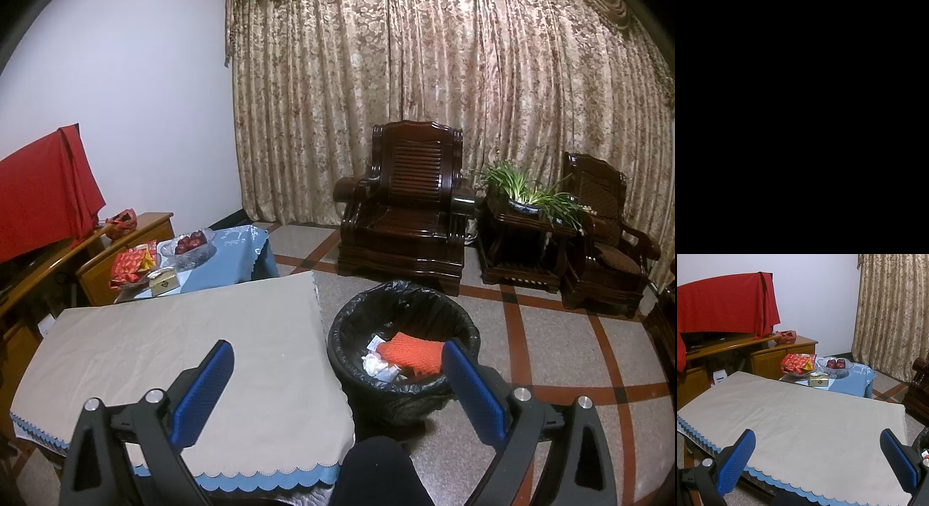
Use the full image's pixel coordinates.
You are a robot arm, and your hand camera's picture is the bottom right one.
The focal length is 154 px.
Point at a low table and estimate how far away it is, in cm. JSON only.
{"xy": [791, 425], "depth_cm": 66.7}
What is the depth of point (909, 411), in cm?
152.5
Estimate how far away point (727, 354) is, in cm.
141.3
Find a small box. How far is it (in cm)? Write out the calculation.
Location: (819, 380)
Endpoints: (807, 380), (828, 380)
Apparent size = 828 - 807 = 21 px
Actual size ≈ 13.1 cm
Distance from the camera = focal length * actual size / apparent size = 154 * 13.1 / 21 = 96.1 cm
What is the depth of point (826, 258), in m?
1.734
